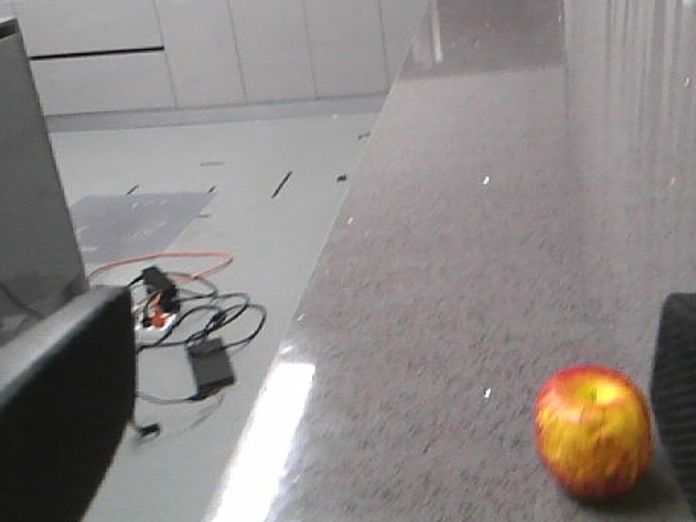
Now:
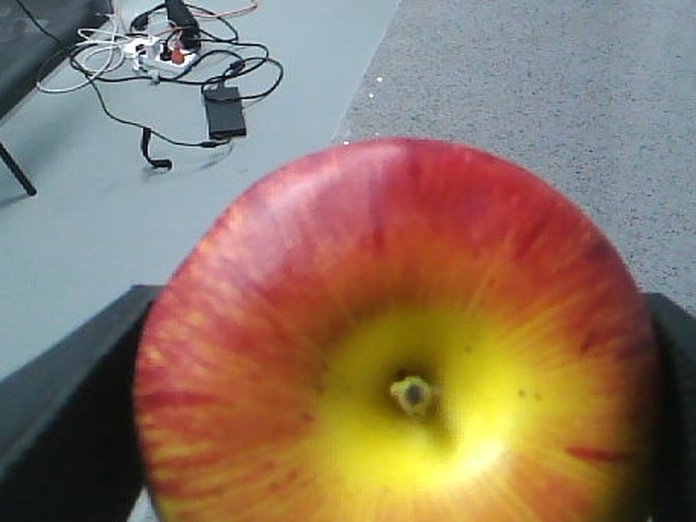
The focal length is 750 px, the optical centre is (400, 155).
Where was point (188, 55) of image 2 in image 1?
[168, 317]
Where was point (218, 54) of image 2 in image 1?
[199, 310]
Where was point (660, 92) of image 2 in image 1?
[608, 183]
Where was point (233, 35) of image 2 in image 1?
[212, 290]
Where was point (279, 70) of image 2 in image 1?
[261, 313]
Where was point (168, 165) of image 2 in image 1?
[157, 429]
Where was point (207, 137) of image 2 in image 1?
[196, 391]
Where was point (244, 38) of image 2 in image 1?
[223, 291]
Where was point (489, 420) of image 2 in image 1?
out of view
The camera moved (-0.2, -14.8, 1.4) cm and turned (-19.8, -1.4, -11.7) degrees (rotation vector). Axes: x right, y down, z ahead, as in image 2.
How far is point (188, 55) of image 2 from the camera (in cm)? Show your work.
Match in image 1: (168, 317)
Lens distortion: small
Without the rotation = (168, 317) rotated by (19.8, 1.4, 11.7) degrees = (188, 8)
Shift in y = 8 - 55 = -47 px
Pixels from centre = 8 - 155 = -147 px
Depth = (focal length * move down - pixels from centre * move ahead) / shift = (750 * (-14.8) - (-147) * 1.4) / (-47) = (-11100 - (-205.8)) / (-47) = -10894.2 / (-47) = 231.8 cm
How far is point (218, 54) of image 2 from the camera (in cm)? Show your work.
Match in image 1: (199, 310)
Lens distortion: small
Without the rotation = (199, 310) rotated by (19.8, 1.4, 11.7) degrees = (218, 8)
Shift in y = 8 - 54 = -46 px
Pixels from centre = 8 - 155 = -147 px
Depth = (focal length * move down - pixels from centre * move ahead) / shift = (750 * (-14.8) - (-147) * 1.4) / (-46) = (-11100 - (-205.8)) / (-46) = -10894.2 / (-46) = 236.8 cm
